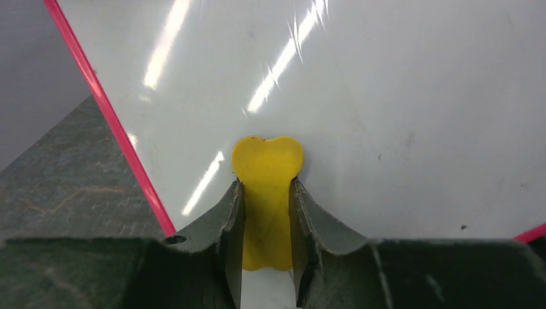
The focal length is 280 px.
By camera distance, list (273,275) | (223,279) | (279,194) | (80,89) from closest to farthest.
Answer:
(223,279)
(279,194)
(273,275)
(80,89)

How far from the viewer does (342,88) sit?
0.514ft

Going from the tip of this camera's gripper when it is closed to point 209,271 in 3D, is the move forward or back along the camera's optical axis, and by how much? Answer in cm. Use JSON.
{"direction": "back", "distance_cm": 9.4}

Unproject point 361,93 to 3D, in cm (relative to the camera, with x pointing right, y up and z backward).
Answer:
(5.1, 3.5, -15.7)

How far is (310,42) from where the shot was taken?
0.154 metres

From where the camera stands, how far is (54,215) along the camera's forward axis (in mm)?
348

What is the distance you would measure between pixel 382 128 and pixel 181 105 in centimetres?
11.4

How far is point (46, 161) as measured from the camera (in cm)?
43.6

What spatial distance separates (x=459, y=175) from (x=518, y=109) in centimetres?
5.0

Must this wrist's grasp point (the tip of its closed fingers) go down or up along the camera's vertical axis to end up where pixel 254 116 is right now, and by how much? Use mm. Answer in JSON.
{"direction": "up", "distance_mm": 38}

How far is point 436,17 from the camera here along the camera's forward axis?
15.2 centimetres

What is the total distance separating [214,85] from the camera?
154 mm

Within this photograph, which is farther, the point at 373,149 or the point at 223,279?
the point at 373,149

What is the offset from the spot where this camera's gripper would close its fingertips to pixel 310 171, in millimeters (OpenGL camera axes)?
(24, 7, -11)

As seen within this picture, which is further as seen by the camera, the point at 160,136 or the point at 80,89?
the point at 80,89

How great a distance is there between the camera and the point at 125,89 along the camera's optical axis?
5.97 inches

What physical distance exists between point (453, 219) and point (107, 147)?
16.86 inches

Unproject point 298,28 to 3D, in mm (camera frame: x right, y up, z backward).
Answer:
(15, 70, -152)

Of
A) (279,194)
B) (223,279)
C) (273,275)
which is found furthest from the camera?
(273,275)

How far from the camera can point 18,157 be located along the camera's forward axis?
46.9 cm

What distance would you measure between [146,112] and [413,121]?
15.1cm

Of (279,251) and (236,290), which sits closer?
(236,290)

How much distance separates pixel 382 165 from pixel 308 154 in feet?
0.145

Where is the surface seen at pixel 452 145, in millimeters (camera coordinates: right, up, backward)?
(106, 6, -162)

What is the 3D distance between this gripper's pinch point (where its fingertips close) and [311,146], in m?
0.034

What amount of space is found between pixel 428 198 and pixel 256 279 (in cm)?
11.3

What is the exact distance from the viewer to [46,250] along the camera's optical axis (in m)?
0.033
